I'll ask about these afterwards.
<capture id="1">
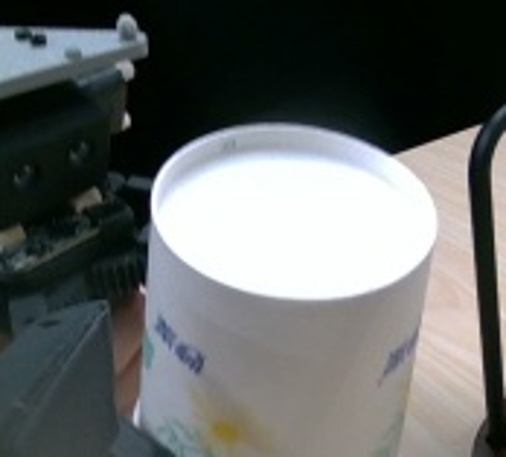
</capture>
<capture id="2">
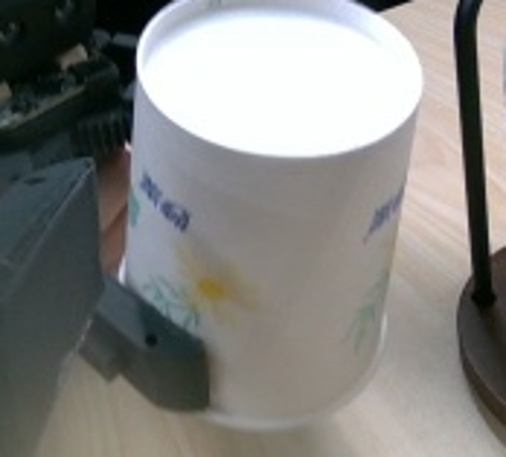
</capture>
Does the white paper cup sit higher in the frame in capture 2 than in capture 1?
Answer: yes
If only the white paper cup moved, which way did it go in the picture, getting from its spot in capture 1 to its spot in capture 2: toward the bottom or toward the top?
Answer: toward the top
